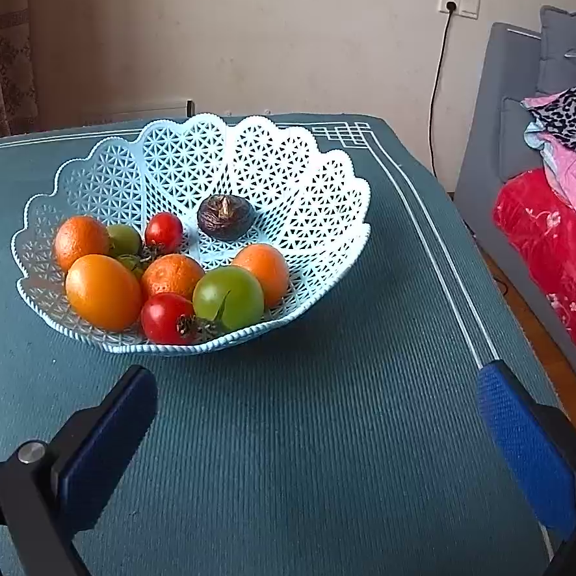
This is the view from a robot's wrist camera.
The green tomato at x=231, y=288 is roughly 3.4 cm across.
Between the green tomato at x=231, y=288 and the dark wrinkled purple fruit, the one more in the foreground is the green tomato.
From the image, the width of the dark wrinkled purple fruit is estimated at 3.8 cm.
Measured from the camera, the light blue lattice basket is 28.0 cm away.
